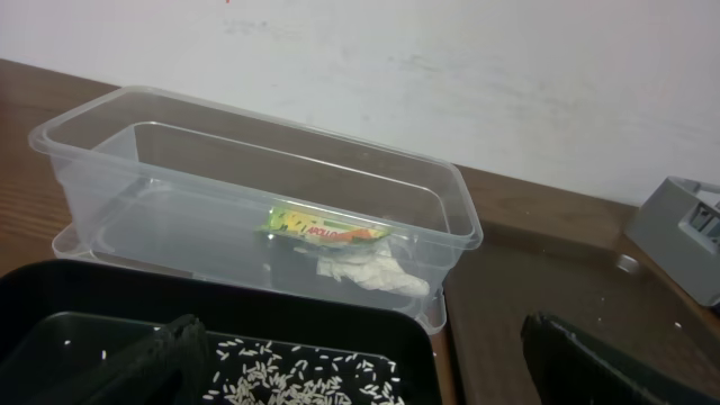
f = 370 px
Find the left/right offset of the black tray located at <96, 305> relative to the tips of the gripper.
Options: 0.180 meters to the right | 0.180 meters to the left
0.180 meters to the left
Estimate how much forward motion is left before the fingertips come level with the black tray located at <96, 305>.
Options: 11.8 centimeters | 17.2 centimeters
11.8 centimeters
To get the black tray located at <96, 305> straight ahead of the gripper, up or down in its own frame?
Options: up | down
down
